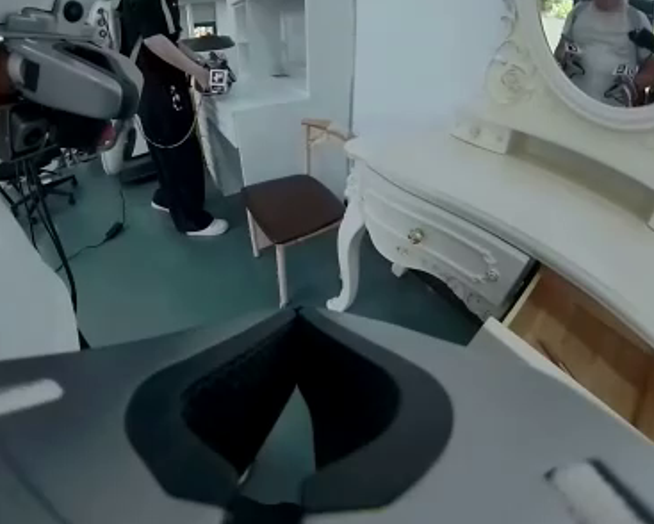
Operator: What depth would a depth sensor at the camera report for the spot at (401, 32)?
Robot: 70.0 cm
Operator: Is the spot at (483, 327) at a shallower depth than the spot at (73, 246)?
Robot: Yes
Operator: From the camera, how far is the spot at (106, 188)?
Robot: 161.3 cm
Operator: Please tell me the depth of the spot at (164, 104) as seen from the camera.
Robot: 88.2 cm
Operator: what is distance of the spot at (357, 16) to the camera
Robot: 79.2 cm
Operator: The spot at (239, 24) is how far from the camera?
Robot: 110.0 cm
